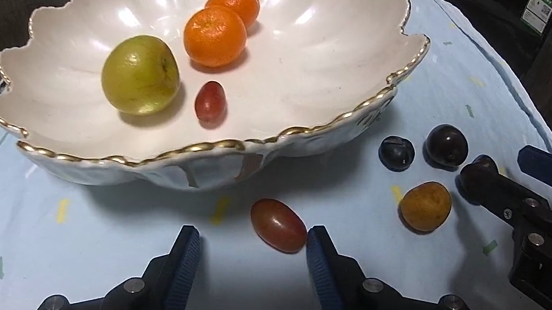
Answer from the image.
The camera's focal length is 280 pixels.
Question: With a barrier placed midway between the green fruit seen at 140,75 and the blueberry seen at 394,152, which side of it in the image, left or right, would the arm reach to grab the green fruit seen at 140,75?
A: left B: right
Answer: A

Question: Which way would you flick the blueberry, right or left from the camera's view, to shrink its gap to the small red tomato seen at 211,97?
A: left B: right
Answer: A

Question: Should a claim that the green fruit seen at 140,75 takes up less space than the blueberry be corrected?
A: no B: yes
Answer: B

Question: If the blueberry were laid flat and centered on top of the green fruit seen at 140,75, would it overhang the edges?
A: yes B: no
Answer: B

